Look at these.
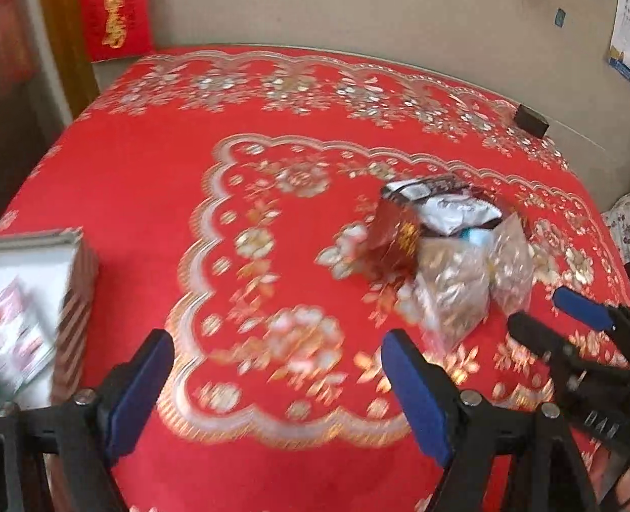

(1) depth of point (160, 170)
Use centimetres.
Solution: approx. 25.5 centimetres
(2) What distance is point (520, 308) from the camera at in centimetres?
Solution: approx. 19.8 centimetres
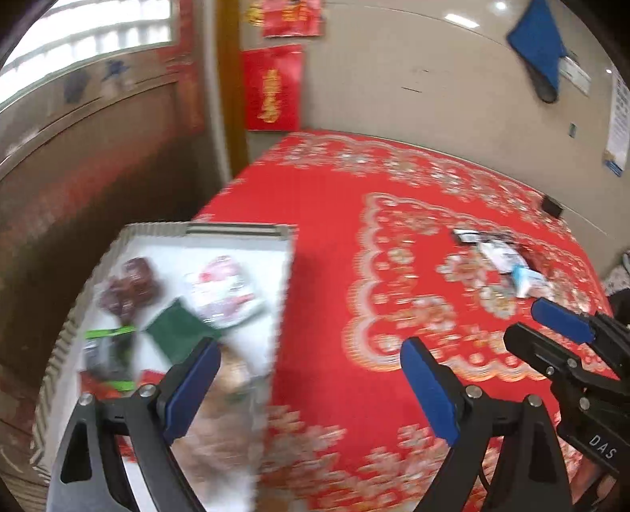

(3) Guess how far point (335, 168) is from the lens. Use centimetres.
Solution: approx. 42.9 centimetres
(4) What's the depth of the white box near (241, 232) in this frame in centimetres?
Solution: approx. 25.2 centimetres
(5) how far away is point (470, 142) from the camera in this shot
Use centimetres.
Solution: approx. 53.4 centimetres
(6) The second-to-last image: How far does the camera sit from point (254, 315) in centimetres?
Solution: approx. 19.5 centimetres
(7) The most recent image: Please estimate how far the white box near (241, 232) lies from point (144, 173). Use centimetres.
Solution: approx. 33.3 centimetres
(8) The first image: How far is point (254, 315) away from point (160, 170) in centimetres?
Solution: approx. 16.9 centimetres
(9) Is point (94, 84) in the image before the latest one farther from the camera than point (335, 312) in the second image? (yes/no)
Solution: yes
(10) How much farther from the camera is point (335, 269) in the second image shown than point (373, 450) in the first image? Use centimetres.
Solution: 9.8 centimetres
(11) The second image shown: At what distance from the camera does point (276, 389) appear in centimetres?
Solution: approx. 16.6 centimetres
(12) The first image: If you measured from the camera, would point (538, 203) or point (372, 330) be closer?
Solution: point (372, 330)
